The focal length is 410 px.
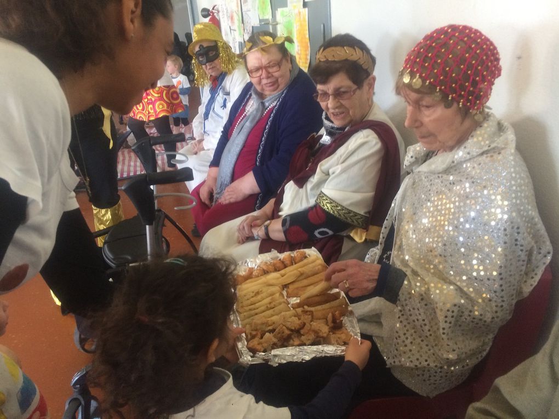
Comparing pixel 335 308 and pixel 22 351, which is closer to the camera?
pixel 335 308

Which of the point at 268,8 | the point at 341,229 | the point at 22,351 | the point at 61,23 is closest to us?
the point at 61,23

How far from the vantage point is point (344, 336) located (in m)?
1.04

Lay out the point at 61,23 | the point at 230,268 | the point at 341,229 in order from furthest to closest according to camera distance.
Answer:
1. the point at 341,229
2. the point at 230,268
3. the point at 61,23

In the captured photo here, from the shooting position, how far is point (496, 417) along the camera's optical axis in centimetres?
85

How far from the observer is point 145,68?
750 mm

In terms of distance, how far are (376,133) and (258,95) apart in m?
0.90

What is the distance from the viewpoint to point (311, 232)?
143cm

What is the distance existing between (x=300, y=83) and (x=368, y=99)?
580 millimetres

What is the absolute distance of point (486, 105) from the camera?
99 centimetres

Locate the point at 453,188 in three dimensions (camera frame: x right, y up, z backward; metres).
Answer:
(0.42, 0.05, -0.99)

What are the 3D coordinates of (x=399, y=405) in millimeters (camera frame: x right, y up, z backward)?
(303, -497, -1030)

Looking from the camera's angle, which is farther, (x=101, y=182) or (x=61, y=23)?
(x=101, y=182)

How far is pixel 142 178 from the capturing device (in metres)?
1.33

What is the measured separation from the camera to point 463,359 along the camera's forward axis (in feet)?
3.33

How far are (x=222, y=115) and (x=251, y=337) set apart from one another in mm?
1907

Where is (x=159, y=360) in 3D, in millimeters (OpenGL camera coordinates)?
(-223, -279, -754)

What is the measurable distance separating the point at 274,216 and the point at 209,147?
1268mm

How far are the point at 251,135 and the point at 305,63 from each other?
24.1 inches

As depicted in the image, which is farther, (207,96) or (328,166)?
(207,96)

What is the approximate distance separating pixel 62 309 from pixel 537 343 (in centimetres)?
201

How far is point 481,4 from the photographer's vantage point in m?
1.10

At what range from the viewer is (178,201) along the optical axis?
3.19 metres
